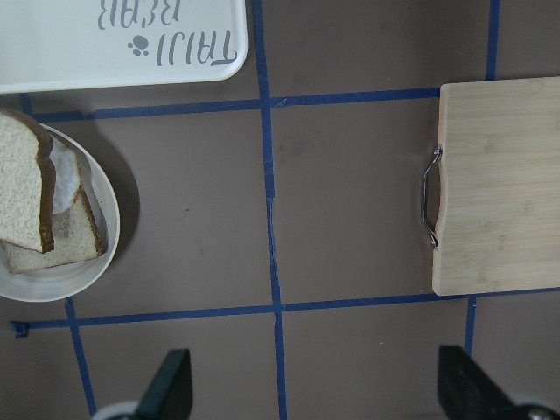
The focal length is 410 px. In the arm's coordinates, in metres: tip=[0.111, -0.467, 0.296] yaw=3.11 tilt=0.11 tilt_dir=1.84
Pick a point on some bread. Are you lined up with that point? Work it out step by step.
Bread: at (28, 174)
Spot straight below the gripper: (284, 205)
Offset right in the picture: about -0.242 m
Offset up in the picture: about 0.049 m
Picture right, in the arm's axes = (cos(yaw), sin(yaw)) = (cos(3.11), sin(3.11)) = (-1.000, 0.032)
Picture up, in the arm's axes = (-sin(yaw), cos(yaw)) = (-0.032, -1.000)
Move = offset right * picture right + offset up * picture up = -0.242 * (-1.000, 0.032) + 0.049 * (-0.032, -1.000) = (0.240, -0.057) m
Target = tip + move = (0.111, -0.467) + (0.240, -0.057) = (0.351, -0.524) m
Distance to move = sqrt(0.240^2 + (-0.057)^2) = 0.247 m
Lined up (within 0.02 m)? 0.247 >= 0.02, so no
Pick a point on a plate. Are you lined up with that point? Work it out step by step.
Plate: at (55, 283)
Spot straight below the gripper: (284, 205)
Offset right in the picture: about -0.259 m
Offset up in the picture: about -0.078 m
Picture right, in the arm's axes = (cos(yaw), sin(yaw)) = (cos(3.11), sin(3.11)) = (-1.000, 0.032)
Picture up, in the arm's axes = (-sin(yaw), cos(yaw)) = (-0.032, -1.000)
Move = offset right * picture right + offset up * picture up = -0.259 * (-1.000, 0.032) + (-0.078) * (-0.032, -1.000) = (0.261, 0.070) m
Target = tip + move = (0.111, -0.467) + (0.261, 0.070) = (0.372, -0.397) m
Distance to move = sqrt(0.261^2 + 0.070^2) = 0.270 m
Lined up (within 0.02 m)? 0.270 >= 0.02, so no
